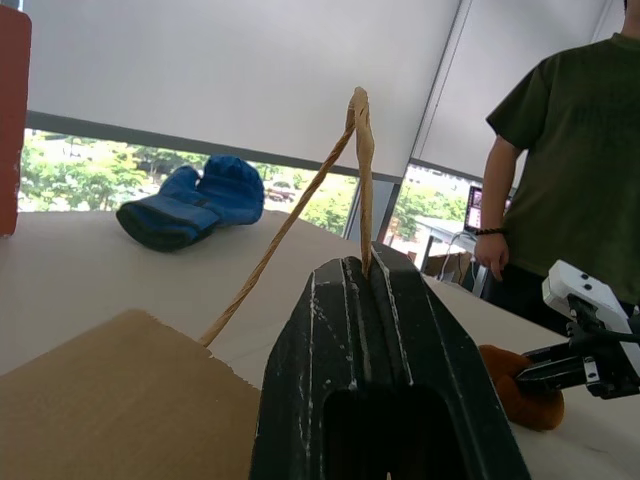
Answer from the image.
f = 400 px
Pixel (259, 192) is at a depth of 28 inches.
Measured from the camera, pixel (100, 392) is 4 inches away.
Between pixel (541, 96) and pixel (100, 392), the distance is 42 inches.
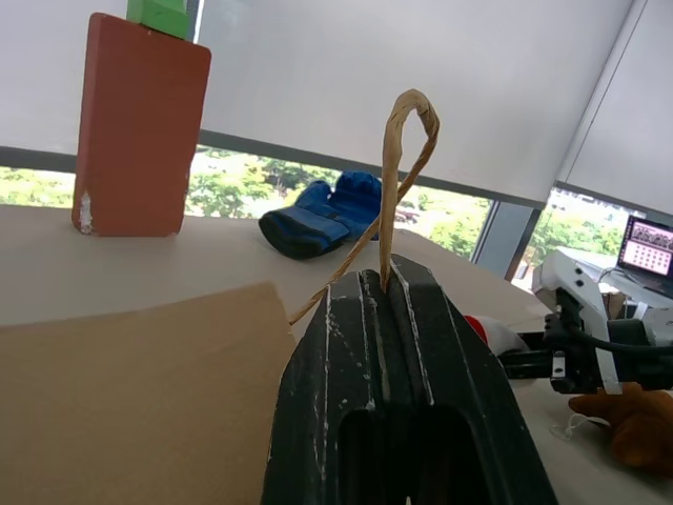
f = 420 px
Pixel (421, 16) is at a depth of 35 inches.
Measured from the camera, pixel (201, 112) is 19 inches away.
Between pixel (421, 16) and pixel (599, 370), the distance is 33 inches.
